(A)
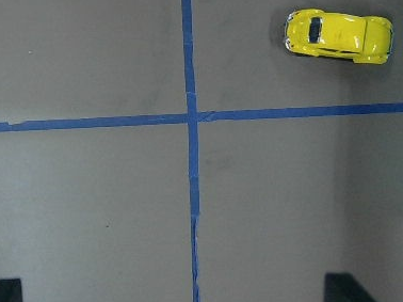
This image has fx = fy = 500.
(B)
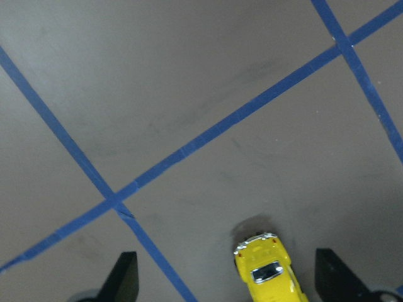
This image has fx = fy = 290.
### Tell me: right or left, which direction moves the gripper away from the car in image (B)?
Left

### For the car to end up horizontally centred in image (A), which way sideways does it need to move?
Left

